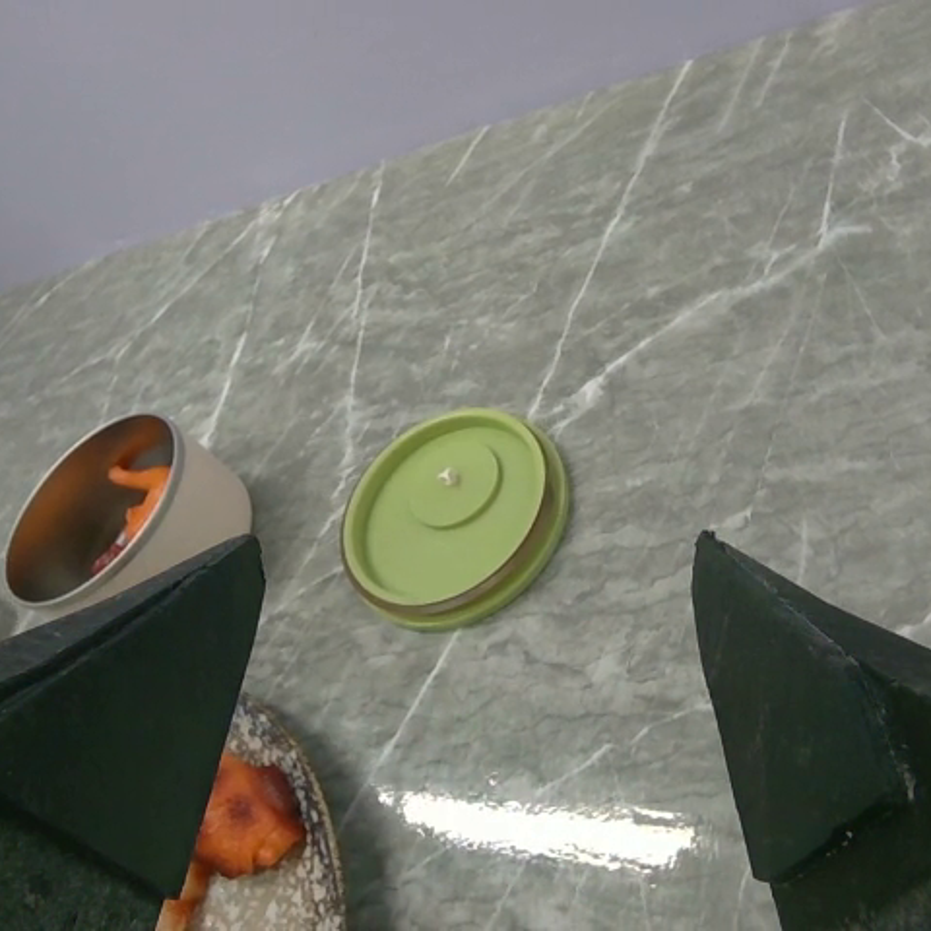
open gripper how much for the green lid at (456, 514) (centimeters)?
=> 10.7
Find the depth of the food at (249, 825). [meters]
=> 0.287
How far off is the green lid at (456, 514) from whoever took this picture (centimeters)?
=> 34.8
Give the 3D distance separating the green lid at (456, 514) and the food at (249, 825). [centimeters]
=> 14.9
